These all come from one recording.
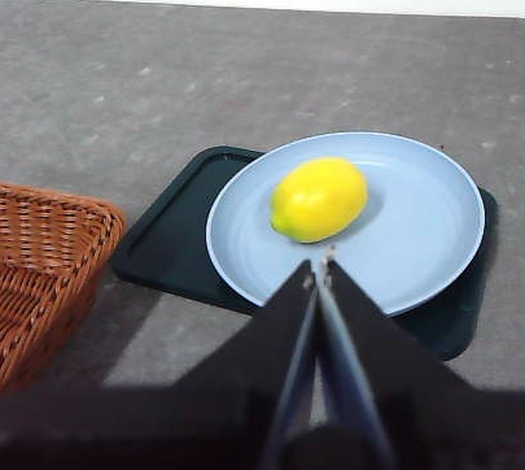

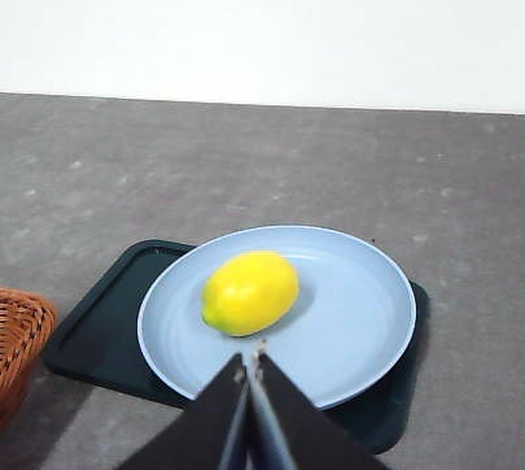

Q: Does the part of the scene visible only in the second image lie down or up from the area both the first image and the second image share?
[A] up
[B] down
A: [A] up
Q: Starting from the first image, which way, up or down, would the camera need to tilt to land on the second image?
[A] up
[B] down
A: [A] up
